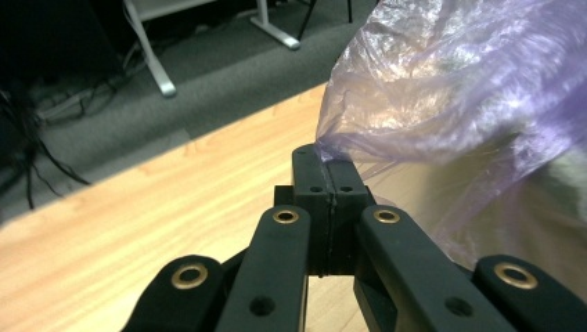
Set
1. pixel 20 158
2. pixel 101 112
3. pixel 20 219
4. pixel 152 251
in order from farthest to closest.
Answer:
pixel 101 112 > pixel 20 158 > pixel 20 219 > pixel 152 251

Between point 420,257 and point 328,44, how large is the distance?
192.4cm

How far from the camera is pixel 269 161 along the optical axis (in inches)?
13.20

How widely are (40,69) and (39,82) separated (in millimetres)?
226

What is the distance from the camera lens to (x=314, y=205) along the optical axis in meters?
0.085

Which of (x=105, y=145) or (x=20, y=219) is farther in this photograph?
(x=105, y=145)

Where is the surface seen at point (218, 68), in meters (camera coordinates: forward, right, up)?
(1.685, -0.424, 0.550)

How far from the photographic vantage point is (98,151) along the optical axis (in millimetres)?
1286

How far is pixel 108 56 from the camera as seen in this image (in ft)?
4.485

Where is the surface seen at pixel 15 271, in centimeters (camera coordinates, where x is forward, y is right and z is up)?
(25.9, -24.1, -9.2)

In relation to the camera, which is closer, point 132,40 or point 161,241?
point 161,241

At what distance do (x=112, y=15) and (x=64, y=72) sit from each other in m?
0.365

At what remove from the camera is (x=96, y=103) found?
1.500 meters

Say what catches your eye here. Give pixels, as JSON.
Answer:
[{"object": "bag", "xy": [445, 90]}]

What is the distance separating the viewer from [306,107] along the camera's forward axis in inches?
15.69

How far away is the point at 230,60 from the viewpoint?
1740 mm

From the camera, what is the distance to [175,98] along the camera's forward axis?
1.512 metres

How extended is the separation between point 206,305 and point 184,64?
187.9cm
